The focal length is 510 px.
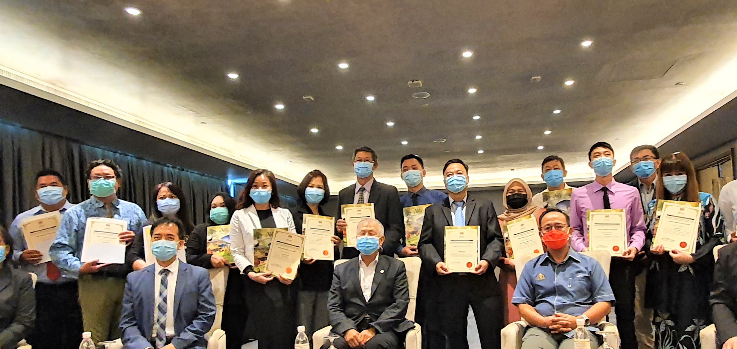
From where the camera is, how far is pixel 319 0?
15.5 ft

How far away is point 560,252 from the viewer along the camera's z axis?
313 cm

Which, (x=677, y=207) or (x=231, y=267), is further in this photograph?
(x=231, y=267)

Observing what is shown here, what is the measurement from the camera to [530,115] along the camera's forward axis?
836 centimetres

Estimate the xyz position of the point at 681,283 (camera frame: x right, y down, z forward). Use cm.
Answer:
(222, 77, 329)

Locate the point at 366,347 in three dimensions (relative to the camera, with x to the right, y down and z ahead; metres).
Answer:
(0.01, 1.13, 3.24)

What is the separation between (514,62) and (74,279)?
4931 mm

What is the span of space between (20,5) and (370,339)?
423 cm

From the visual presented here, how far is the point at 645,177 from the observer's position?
4005 mm

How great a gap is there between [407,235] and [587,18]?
9.19ft

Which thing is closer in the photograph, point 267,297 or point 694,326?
point 694,326

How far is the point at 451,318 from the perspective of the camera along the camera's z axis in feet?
12.4

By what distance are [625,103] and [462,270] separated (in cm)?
556

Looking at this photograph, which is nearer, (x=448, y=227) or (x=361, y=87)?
(x=448, y=227)

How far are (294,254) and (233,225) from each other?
0.62 m

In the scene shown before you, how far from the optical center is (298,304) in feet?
13.2

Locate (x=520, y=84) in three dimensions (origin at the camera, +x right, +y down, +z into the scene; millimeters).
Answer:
(2106, -1214, 6825)

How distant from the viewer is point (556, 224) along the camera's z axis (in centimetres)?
309

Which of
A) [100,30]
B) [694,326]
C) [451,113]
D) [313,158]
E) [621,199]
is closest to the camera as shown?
[694,326]

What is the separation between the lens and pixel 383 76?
21.5ft

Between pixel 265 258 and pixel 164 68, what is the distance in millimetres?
3423

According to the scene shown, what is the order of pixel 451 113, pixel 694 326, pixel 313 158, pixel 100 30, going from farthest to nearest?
pixel 313 158, pixel 451 113, pixel 100 30, pixel 694 326

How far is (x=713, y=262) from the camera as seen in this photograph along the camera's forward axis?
10.6 ft
